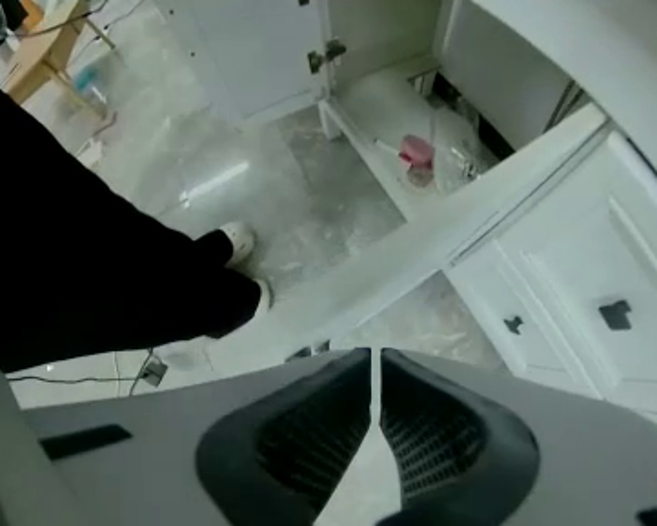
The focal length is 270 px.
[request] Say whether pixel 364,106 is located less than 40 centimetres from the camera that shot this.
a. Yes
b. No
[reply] b
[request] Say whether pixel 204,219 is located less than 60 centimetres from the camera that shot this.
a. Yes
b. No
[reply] b
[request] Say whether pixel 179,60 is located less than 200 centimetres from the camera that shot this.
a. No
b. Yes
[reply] b
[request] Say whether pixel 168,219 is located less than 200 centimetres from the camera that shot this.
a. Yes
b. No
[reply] a
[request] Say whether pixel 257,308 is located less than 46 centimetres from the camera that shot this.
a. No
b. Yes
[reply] a
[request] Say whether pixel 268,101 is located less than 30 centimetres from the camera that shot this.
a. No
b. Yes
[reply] a
